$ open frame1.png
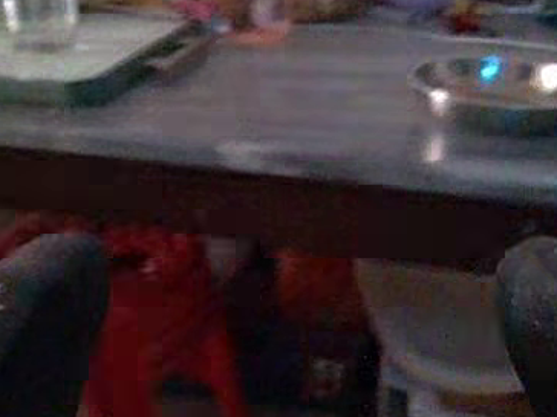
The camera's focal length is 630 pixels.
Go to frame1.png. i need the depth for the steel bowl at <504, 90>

around 50.0 cm

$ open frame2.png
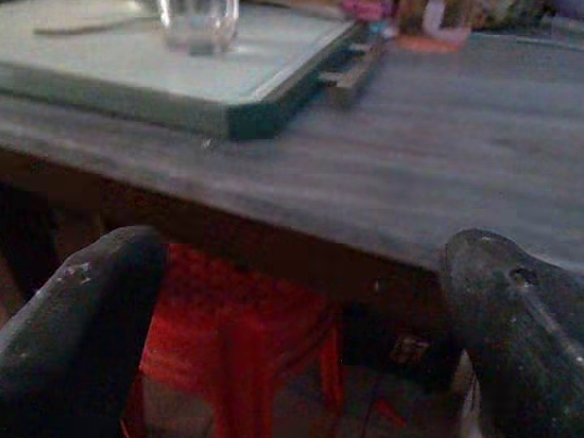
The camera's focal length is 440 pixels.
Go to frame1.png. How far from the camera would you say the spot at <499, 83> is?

around 50.0 cm

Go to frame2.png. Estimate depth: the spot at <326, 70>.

around 33.8 cm

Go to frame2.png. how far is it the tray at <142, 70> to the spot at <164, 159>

around 9.1 cm

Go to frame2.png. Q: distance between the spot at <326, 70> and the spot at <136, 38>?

around 15.9 cm

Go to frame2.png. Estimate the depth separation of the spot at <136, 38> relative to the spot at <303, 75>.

around 6.1 cm

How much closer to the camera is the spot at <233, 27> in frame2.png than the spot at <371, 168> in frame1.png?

5.5 cm

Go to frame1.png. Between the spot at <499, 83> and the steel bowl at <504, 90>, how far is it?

around 0.7 cm

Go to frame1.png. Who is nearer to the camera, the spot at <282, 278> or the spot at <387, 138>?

the spot at <387, 138>

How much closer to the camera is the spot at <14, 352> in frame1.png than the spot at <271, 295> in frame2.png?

44.0 cm

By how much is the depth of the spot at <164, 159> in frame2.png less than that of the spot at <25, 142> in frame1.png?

20.2 cm

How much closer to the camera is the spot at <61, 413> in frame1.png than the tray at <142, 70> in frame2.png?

21.7 cm

